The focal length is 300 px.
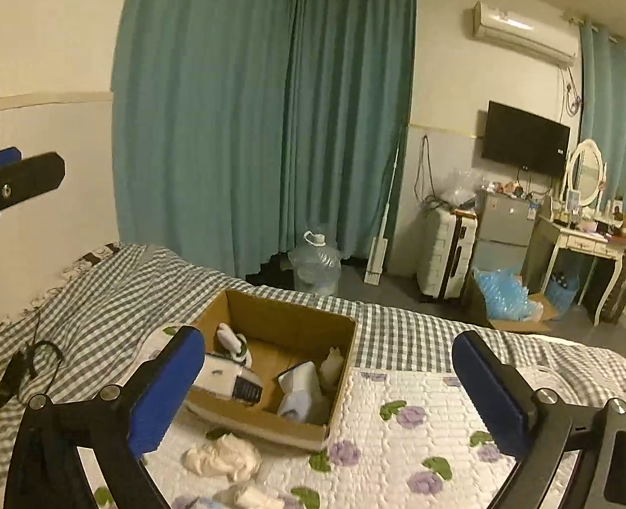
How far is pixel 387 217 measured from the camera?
7.235ft

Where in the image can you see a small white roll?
(259, 498)

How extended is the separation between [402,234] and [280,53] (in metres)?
1.615

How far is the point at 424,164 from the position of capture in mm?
1994

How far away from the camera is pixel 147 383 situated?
0.070m

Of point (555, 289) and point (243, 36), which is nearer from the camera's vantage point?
point (243, 36)

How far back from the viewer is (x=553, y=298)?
5.231 ft

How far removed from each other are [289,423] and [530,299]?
181.4cm

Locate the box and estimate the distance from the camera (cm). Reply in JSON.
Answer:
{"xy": [295, 320], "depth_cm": 47.0}

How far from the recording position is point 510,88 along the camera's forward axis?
1.589 m

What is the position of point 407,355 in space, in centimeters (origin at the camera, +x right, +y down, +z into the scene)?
(17.1, 18.5, 51.2)

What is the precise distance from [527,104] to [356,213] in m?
1.615

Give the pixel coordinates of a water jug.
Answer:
(315, 262)

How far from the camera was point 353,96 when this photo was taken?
1.984 meters

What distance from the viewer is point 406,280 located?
2.225 meters

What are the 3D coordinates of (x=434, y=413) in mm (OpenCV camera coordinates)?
(185, 249, 393)

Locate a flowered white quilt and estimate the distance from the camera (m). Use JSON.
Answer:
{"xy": [427, 428], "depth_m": 0.371}

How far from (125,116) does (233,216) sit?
987 mm

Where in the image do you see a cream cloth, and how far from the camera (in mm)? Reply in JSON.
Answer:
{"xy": [222, 452], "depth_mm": 311}

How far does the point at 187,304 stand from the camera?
60.1 centimetres

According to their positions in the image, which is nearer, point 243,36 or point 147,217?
point 147,217

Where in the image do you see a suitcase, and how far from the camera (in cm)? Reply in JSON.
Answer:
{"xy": [447, 257], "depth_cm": 176.1}

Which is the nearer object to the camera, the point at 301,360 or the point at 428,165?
the point at 301,360
